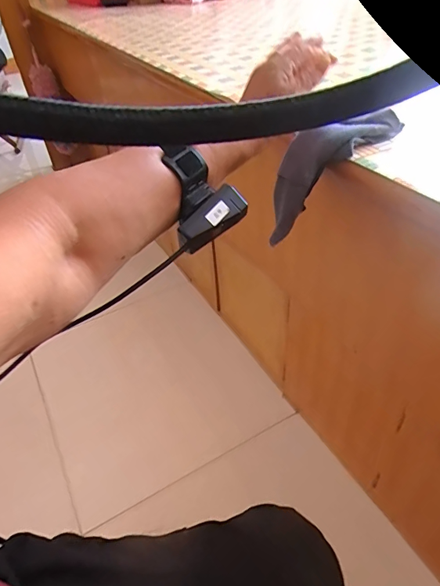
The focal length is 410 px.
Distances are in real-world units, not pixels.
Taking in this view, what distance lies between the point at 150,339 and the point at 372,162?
0.925 metres

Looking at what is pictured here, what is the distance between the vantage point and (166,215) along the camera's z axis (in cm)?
36.4

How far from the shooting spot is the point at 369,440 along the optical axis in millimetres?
779

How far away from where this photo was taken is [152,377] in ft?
4.078

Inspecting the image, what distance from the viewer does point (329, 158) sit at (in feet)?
1.523

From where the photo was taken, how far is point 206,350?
1.277 meters

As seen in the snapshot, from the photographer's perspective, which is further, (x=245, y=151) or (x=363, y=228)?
(x=363, y=228)

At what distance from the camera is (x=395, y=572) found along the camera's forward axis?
0.736 m

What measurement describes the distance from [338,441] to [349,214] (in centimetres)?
54.5

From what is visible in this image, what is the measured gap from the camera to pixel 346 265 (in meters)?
0.589

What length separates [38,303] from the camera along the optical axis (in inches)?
10.36

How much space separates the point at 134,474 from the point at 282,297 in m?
0.786

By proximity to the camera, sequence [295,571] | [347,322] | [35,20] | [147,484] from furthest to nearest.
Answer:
1. [35,20]
2. [147,484]
3. [347,322]
4. [295,571]

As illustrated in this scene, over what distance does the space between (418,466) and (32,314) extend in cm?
65.8

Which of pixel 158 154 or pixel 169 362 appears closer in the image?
pixel 158 154

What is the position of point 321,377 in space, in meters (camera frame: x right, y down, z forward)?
(0.210, 0.176, 0.855)

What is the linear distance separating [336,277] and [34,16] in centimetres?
207.8

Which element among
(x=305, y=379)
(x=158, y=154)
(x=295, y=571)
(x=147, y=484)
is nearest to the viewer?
(x=158, y=154)

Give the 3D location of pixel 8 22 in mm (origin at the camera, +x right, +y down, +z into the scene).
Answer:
(-1008, -1293, 1978)

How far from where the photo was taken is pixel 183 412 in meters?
1.252

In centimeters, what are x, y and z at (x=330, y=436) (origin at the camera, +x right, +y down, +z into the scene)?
(23.8, 31.0, 89.6)

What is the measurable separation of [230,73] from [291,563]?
753 mm

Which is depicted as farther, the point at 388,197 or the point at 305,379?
the point at 305,379
